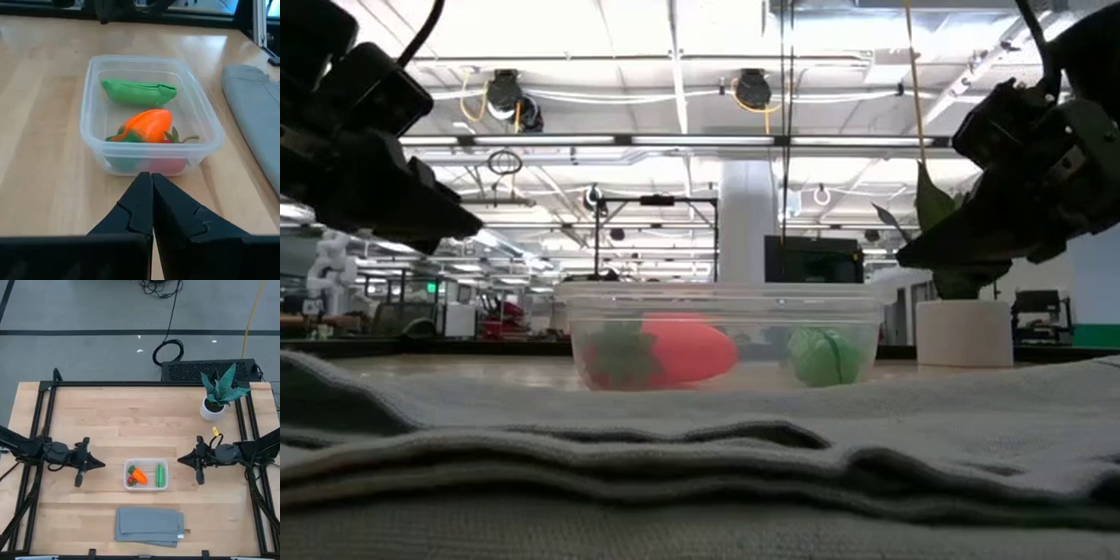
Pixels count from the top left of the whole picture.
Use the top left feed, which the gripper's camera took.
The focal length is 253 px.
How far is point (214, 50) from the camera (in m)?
0.494
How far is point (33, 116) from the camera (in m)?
0.293
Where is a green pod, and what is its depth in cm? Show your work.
Location: (140, 92)
Opposite edges: (105, 91), (174, 97)
Size in the image = √((174 − 105)² + (97 − 91)²) = 69 px
Actual size ≈ 8.6 cm
Distance = focal length × actual size / size in the image = 253 × 8.6 / 69 = 31.5 cm
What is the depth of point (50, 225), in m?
0.193
